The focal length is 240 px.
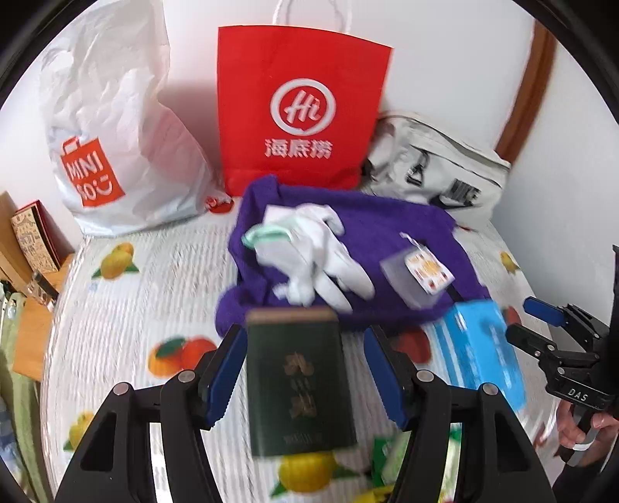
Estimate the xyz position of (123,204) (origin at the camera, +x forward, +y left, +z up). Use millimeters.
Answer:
(225, 228, 81)

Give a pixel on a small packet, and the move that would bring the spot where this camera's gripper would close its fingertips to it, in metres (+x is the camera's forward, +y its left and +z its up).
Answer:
[421, 274], offset (0.176, -0.164, 0.027)

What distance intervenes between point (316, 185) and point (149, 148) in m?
0.258

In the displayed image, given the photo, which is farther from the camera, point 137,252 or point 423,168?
point 423,168

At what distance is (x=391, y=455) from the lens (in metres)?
0.168

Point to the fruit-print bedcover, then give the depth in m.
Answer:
[116, 310], 0.221 m

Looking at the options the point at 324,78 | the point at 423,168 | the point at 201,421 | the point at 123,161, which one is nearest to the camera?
the point at 201,421

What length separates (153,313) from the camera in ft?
0.758

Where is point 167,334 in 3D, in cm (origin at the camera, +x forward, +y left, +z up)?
(22.1, 15.0, -7.2)

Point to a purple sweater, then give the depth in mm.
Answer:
(387, 239), 351 mm

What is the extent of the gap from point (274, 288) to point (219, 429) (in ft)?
0.539

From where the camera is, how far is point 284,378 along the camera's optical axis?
0.160 m

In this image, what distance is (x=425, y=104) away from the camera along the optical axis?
1.219 ft

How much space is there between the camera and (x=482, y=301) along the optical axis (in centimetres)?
23.6

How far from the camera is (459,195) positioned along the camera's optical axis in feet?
1.179

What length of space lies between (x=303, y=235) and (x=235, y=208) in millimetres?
148

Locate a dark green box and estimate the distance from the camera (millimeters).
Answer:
(298, 382), 160 millimeters

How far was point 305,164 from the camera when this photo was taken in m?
0.337

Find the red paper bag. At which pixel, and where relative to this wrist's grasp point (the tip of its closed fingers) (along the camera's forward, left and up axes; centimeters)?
[302,108], offset (13.2, 0.4, 24.6)

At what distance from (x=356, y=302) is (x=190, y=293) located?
0.197 metres

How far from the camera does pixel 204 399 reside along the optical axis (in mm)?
66
